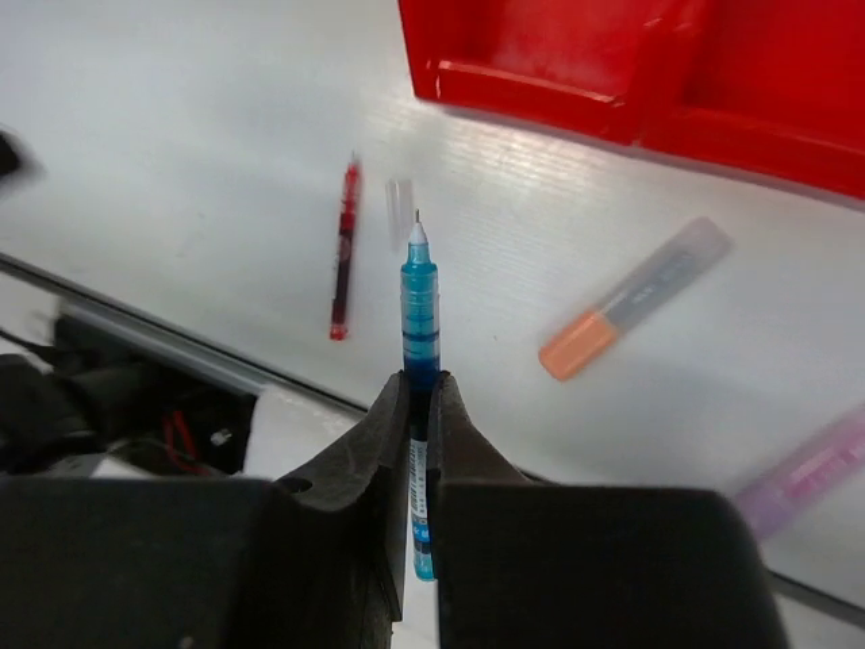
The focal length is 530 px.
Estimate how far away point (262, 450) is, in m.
0.394
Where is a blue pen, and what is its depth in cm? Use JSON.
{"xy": [419, 273], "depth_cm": 13.0}
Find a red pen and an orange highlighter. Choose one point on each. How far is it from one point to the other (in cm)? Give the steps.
Red pen: pixel (353, 175), depth ≈ 33.7 cm
Orange highlighter: pixel (700, 244), depth ≈ 28.0 cm
Offset across the image ≈ 20.1 cm
Depth offset = 33.7 − 28.0 = 5.7 cm
Distance = √(offset across the image² + depth offset²) = √(20.1² + 5.7²) = 20.9 cm
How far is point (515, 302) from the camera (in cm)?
32.1
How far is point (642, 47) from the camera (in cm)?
21.4
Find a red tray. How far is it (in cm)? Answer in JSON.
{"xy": [752, 84], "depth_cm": 26.1}
